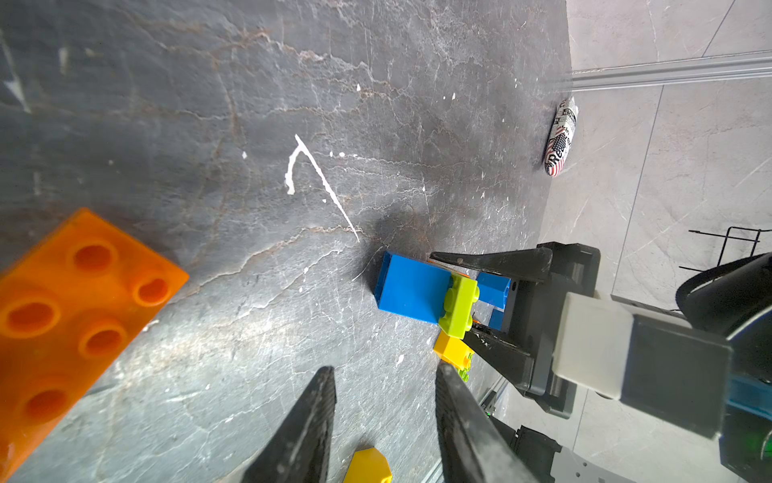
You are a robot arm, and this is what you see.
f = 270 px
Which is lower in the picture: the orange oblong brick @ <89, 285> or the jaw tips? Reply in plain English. In the picture, the jaw tips appear lower than the orange oblong brick @ <89, 285>.
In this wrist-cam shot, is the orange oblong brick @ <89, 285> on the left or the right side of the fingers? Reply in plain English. To bring the tool in line with the orange oblong brick @ <89, 285>, nudge it left.
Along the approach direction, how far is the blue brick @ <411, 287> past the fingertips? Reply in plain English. The approach-axis offset between the TCP and the blue brick @ <411, 287> is 7.2 cm.
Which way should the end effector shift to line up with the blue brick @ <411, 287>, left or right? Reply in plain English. Measured against the claw, the blue brick @ <411, 287> lies right.
